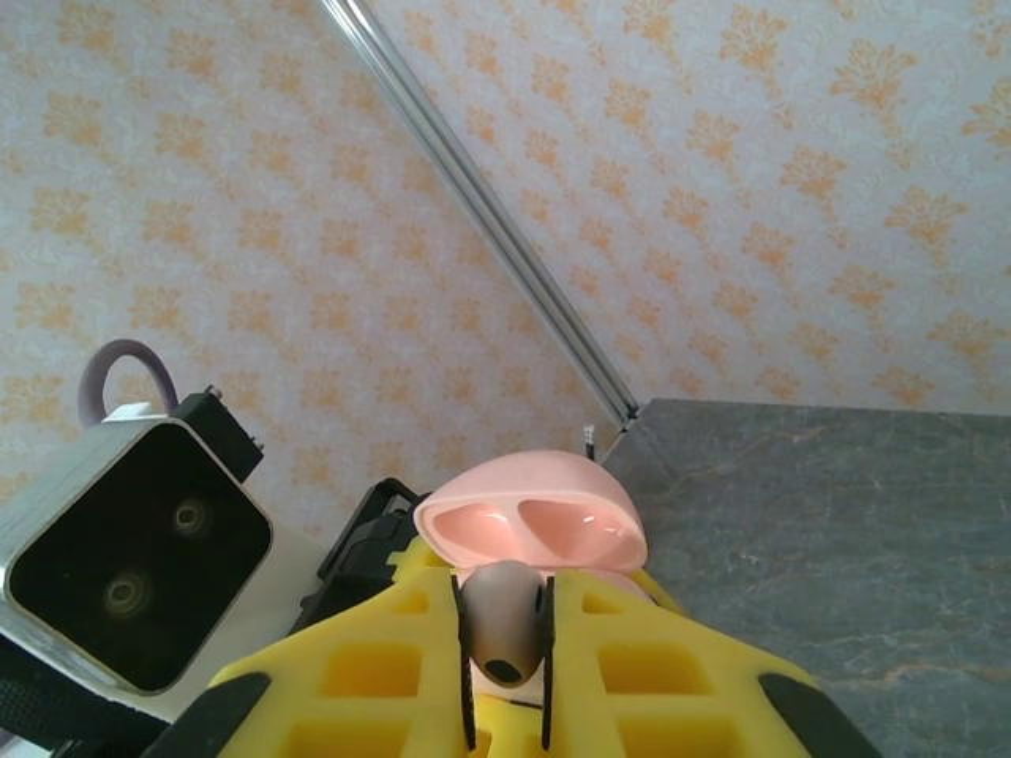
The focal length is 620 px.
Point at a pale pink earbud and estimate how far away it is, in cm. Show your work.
Pixel: (506, 632)
Opposite edges: (498, 684), (503, 561)
Apparent span = sqrt((503 - 498)**2 + (684 - 561)**2) = 123 px
Real span ~ 1.7 cm
Distance = focal length * real span / apparent span = 620 * 1.7 / 123 = 8.6 cm
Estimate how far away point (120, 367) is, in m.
0.638
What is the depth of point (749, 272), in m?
0.656
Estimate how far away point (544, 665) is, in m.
0.089
